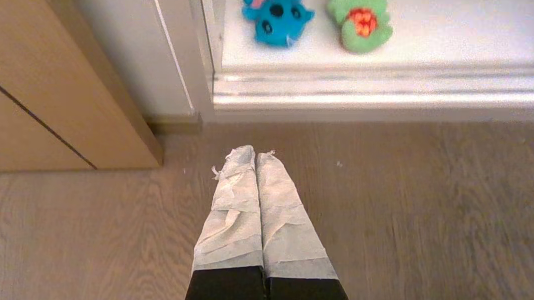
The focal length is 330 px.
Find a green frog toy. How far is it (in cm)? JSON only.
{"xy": [357, 4], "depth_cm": 73.6}
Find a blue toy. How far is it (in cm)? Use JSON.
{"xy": [282, 16], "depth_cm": 74.2}
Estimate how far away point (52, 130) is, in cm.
61.1
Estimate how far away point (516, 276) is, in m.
0.650
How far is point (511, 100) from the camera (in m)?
0.717
